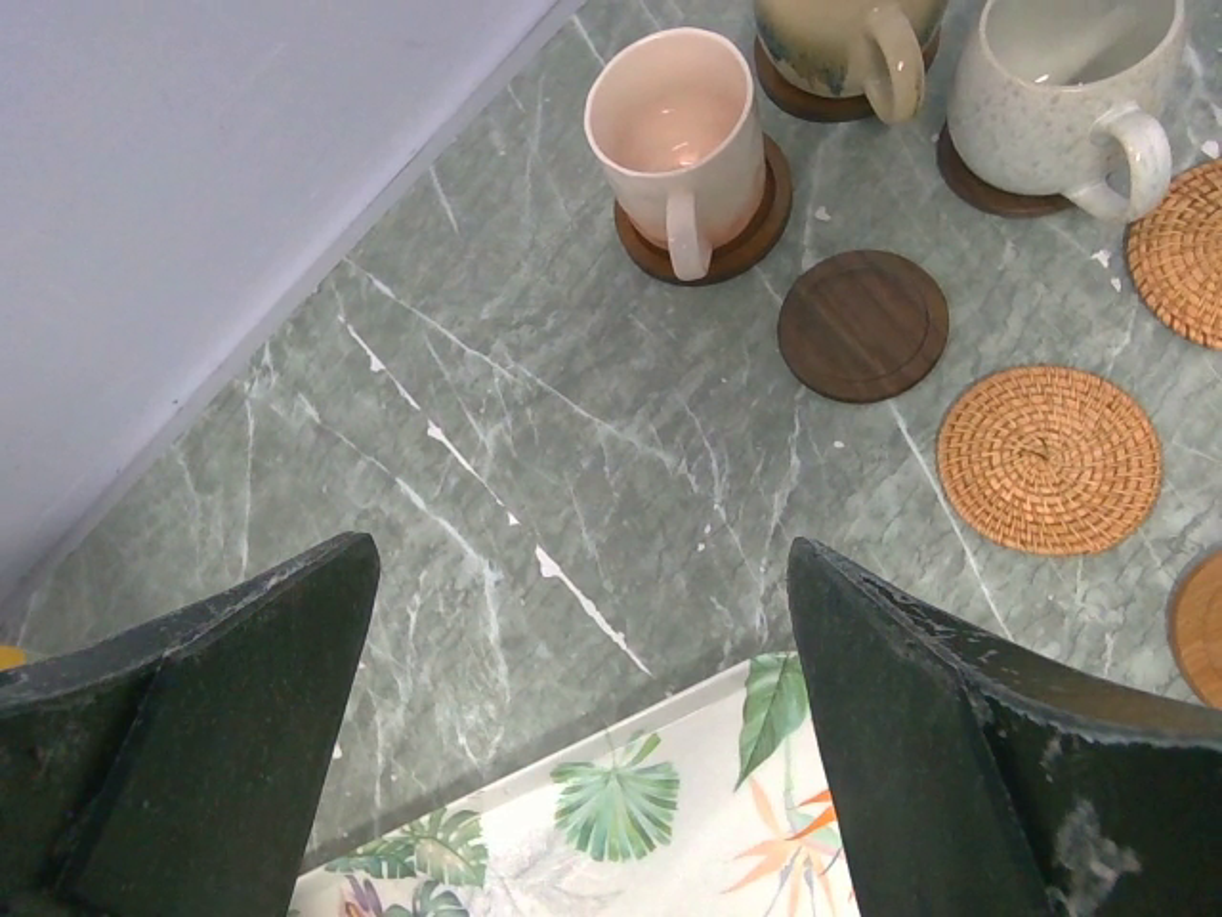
Sanity check: how long is the pale pink ceramic mug really in centimeters? Roughly is fine.
11
Tell me the width of the pale pink ceramic mug in the real world. Answer in centimeters. Roughly is fine.
8
the depth at the pale pink ceramic mug in centimeters? Roughly is fine.
43
